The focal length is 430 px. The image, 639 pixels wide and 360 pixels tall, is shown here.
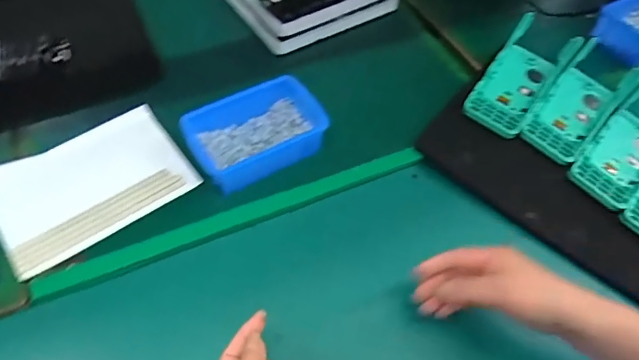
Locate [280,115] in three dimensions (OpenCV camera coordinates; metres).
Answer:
(-0.049, -0.081, 0.542)

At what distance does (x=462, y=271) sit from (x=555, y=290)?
75 millimetres

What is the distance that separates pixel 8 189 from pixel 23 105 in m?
0.12

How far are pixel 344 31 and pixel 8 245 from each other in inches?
20.01

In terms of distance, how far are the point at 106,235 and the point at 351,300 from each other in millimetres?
278

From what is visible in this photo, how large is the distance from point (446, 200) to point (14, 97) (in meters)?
0.55

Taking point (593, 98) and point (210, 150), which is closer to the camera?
point (210, 150)

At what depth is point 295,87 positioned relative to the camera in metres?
0.53

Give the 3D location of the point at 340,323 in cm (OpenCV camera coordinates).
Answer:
(2.4, 16.5, 49.9)

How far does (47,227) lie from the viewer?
46.9cm

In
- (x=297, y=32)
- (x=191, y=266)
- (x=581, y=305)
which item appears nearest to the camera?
(x=581, y=305)

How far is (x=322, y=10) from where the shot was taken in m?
0.62

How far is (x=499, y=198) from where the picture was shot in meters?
0.52

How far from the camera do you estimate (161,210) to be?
485 mm

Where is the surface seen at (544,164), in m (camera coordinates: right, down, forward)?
(0.284, -0.020, 0.549)

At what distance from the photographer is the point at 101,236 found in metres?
0.46

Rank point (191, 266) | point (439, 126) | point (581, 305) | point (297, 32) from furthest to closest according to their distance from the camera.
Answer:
point (297, 32) > point (439, 126) > point (191, 266) > point (581, 305)

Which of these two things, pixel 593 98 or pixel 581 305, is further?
pixel 593 98

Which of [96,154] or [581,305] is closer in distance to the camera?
[581,305]

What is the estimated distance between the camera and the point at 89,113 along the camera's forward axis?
555mm

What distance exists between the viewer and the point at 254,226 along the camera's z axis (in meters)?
0.50

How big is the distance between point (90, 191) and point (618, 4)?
80.9cm

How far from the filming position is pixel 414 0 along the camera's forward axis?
72.9cm
